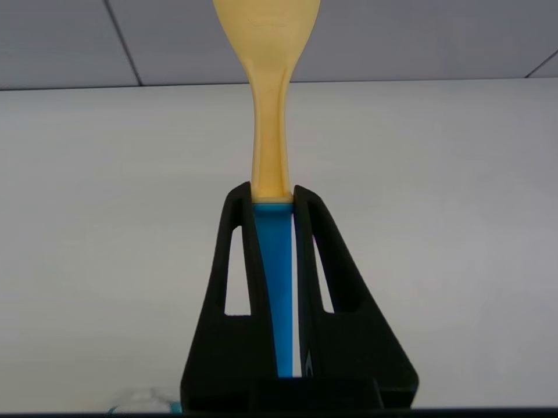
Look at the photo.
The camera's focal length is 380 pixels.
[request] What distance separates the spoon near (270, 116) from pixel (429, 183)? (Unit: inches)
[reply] Approximately 11 in.
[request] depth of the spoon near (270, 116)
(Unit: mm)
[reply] The camera is 127 mm from the spoon near (270, 116).
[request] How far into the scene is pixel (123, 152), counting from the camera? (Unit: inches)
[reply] It's 14 in away.
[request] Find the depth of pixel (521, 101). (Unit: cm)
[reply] Pixel (521, 101) sits about 42 cm away.
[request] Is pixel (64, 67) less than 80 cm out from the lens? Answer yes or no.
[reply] yes
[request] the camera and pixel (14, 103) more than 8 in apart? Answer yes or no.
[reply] yes
